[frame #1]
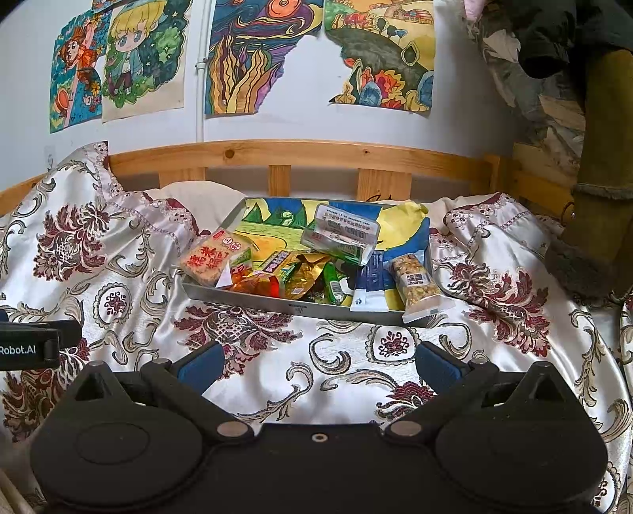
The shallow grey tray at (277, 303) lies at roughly 381 millimetres from the camera.
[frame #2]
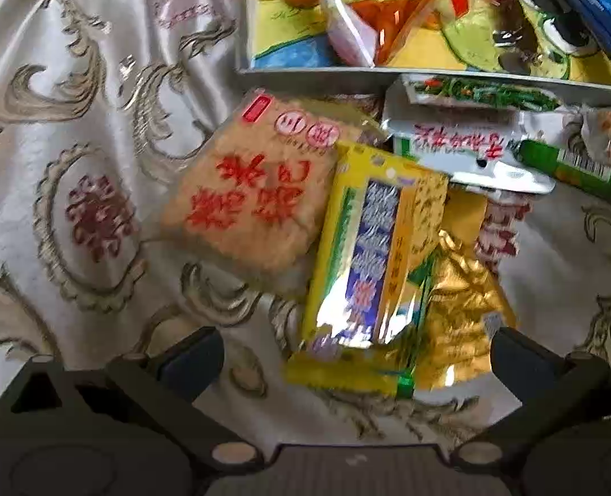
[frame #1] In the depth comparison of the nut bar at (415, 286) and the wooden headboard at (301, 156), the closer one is the nut bar.
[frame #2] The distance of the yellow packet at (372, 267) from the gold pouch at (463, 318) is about 53 millimetres.
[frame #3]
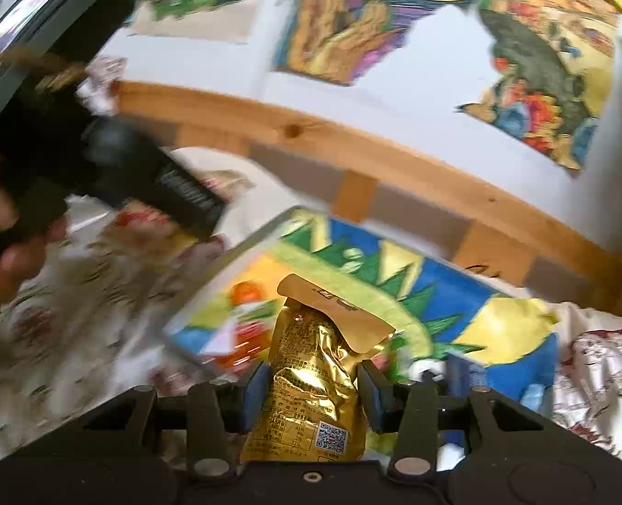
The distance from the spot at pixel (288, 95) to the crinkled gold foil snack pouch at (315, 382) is 478 millimetres.
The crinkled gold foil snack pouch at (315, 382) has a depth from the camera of 131 millimetres.
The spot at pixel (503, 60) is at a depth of 410 millimetres.
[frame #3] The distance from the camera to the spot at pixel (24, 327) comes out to 200 millimetres.
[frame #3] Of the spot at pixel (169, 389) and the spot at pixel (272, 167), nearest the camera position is the spot at pixel (169, 389).
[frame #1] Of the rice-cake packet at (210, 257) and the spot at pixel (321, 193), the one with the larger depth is the spot at pixel (321, 193).
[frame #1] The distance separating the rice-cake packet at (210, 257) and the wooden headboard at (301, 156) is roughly 297 millimetres.
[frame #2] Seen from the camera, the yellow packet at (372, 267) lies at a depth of 178 millimetres.
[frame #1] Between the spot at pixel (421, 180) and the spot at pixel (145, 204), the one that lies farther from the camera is the spot at pixel (421, 180).
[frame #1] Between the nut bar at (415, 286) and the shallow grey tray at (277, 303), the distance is 175 millimetres.
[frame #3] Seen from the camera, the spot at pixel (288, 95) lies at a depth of 501 millimetres.
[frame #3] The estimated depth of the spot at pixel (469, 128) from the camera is 463 millimetres.
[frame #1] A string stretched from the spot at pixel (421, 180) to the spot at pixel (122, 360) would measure 654 millimetres.
